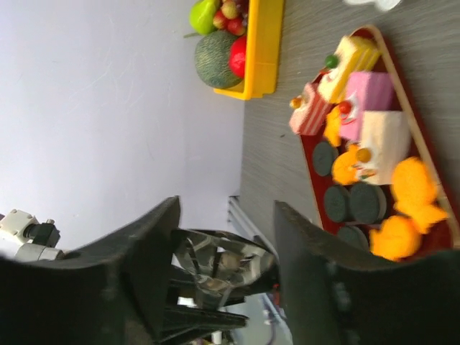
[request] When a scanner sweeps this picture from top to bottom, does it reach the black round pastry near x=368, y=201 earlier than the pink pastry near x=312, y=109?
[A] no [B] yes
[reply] [A] no
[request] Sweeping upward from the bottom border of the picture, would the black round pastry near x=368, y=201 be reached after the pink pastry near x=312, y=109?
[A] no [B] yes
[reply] [A] no
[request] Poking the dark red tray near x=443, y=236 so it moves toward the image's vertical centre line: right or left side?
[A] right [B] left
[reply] [A] right
